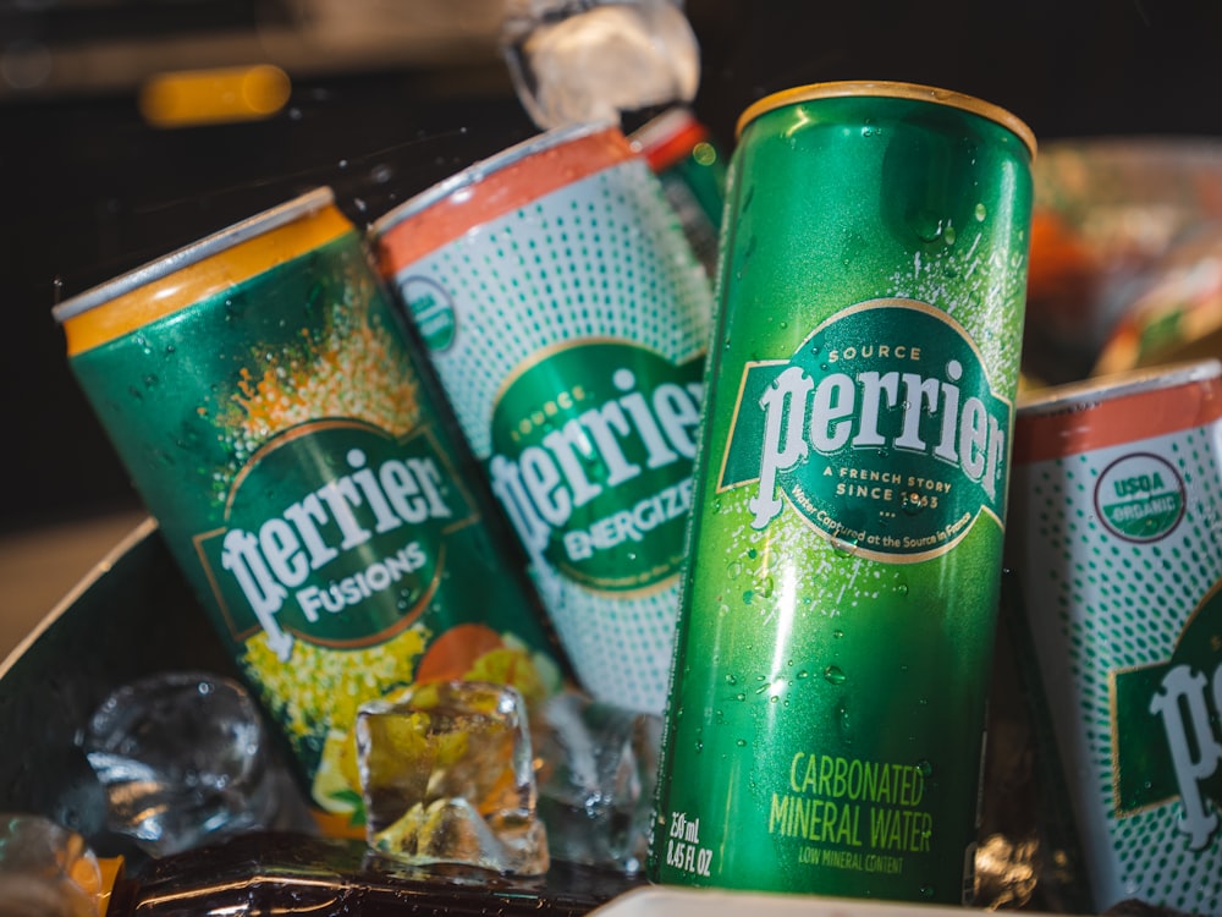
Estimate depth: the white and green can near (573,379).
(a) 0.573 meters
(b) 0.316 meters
b
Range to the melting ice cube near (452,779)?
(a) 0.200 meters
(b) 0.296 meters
b
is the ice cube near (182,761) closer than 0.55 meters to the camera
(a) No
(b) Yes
b
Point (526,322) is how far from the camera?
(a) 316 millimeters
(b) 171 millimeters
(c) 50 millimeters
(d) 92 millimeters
a
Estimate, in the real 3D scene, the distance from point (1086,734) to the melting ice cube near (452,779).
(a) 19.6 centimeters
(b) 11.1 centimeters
b
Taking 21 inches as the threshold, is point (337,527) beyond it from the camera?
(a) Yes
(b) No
b
